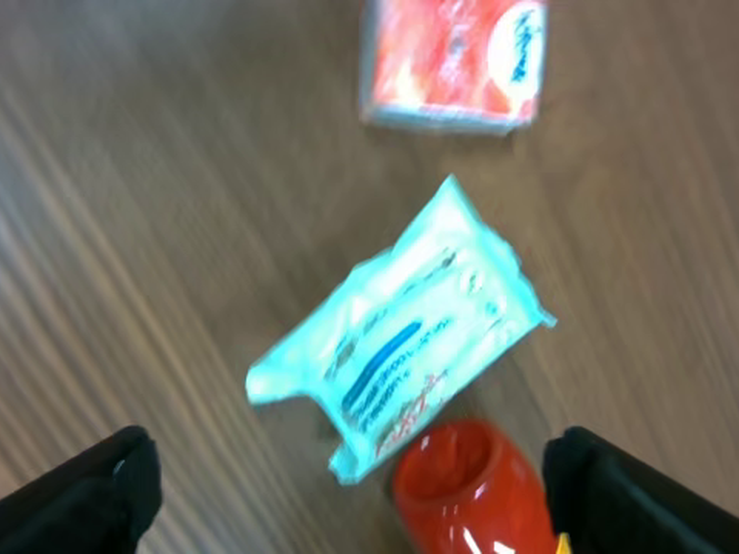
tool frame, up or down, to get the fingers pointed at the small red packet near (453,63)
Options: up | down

up

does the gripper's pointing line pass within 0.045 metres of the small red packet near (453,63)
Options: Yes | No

No

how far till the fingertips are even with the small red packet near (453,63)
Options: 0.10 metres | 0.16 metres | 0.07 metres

0.16 metres

